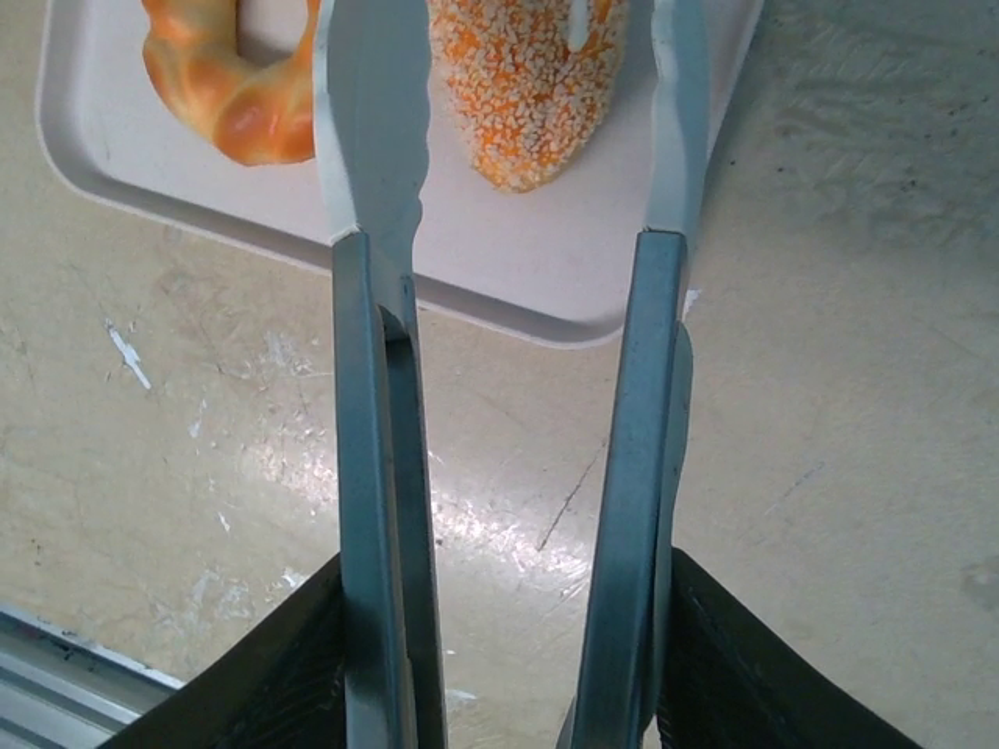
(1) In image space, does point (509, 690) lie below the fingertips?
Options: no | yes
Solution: yes
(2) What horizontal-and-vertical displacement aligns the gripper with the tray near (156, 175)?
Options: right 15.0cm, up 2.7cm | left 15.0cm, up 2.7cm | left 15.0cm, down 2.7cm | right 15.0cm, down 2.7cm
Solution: left 15.0cm, up 2.7cm
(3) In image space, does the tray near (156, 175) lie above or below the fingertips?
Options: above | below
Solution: above
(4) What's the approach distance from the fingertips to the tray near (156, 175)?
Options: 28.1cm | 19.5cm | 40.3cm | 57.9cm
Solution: 19.5cm
